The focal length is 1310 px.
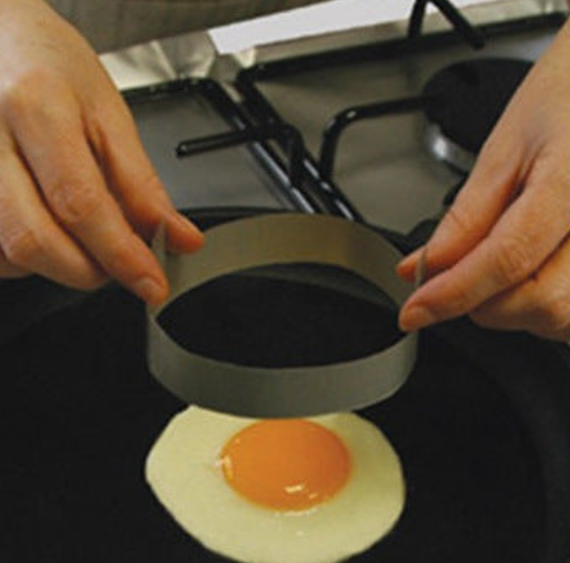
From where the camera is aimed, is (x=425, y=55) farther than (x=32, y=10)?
Yes

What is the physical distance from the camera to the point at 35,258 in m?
0.62

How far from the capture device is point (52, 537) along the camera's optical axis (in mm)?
614

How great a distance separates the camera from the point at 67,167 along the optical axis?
2.04 ft

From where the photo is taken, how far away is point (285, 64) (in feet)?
3.34

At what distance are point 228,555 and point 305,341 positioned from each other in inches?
6.3

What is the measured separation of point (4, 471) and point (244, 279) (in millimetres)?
203

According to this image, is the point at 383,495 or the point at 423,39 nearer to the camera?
the point at 383,495

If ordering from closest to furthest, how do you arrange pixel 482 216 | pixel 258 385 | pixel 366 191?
1. pixel 258 385
2. pixel 482 216
3. pixel 366 191

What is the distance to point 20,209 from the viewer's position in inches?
24.3

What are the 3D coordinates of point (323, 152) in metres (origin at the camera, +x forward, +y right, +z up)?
(0.90, 0.03, 0.09)

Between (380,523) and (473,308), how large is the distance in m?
0.12

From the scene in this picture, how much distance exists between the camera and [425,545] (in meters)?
0.64

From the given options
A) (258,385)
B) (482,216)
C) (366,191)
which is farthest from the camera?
(366,191)

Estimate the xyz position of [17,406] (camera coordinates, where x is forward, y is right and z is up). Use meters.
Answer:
(0.68, -0.14, -0.07)

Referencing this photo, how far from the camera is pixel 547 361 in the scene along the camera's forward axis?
697 mm

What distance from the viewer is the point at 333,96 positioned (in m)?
1.01

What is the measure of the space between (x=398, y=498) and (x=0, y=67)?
0.96 ft

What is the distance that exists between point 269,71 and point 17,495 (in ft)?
1.56

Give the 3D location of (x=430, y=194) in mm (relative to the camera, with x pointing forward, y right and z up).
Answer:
(923, 102, 61)

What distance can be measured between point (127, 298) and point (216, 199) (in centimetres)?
18

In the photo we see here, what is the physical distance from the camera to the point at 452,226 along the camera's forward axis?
66cm

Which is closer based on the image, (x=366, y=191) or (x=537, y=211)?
(x=537, y=211)
